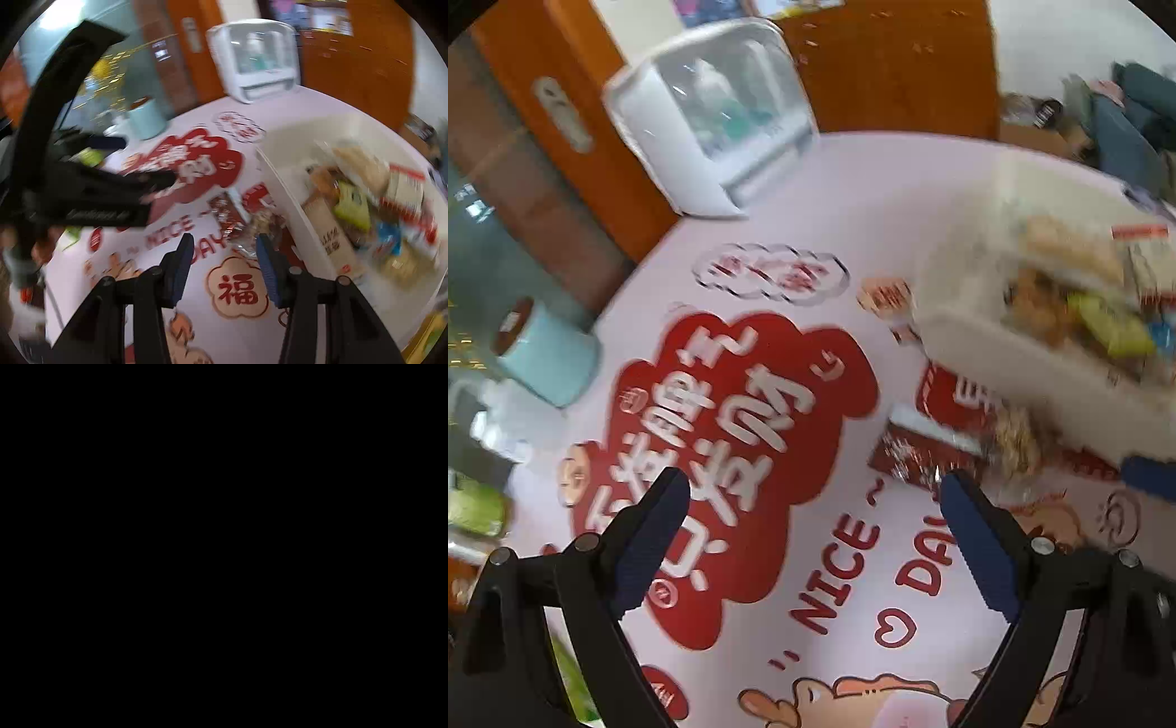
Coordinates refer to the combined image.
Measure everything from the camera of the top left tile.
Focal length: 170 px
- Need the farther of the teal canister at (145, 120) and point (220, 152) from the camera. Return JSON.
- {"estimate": "teal canister at (145, 120)"}
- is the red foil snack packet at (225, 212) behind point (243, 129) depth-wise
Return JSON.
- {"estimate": false}
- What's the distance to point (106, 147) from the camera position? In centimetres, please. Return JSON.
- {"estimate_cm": 15.8}
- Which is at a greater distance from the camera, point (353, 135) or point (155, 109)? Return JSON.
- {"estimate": "point (155, 109)"}
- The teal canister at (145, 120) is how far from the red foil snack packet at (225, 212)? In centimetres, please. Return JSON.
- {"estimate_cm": 42.5}
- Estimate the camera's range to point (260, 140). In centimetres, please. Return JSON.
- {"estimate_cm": 38.0}
